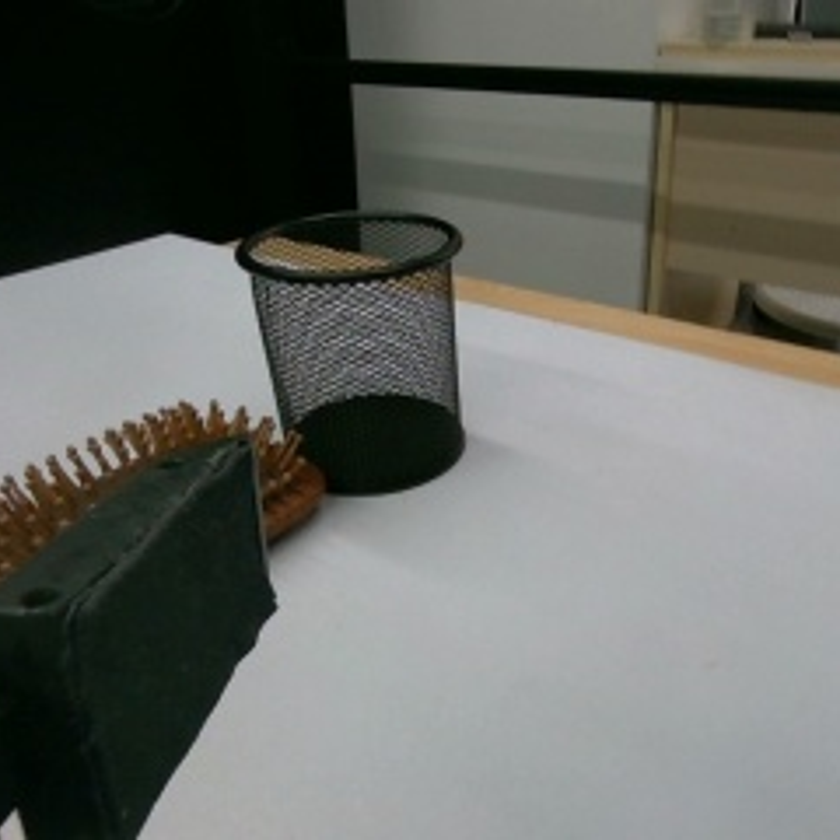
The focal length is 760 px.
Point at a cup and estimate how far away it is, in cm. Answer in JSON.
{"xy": [358, 348], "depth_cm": 29.1}
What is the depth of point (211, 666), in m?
0.080
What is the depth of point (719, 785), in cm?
20.1
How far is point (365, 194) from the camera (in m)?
1.874
